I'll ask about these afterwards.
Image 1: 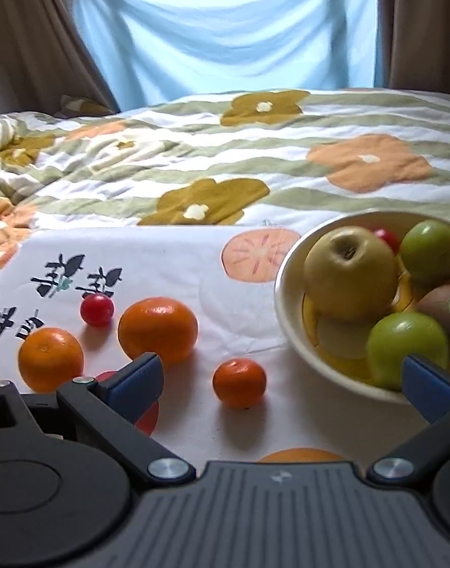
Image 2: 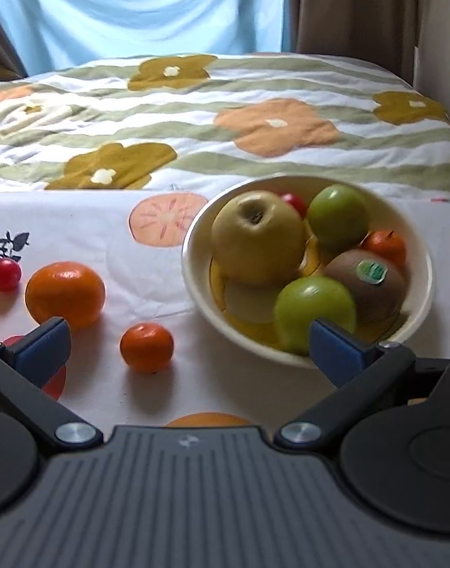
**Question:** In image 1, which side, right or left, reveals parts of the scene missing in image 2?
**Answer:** Left.

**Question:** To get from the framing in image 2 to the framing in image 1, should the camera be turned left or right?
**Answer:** Left.

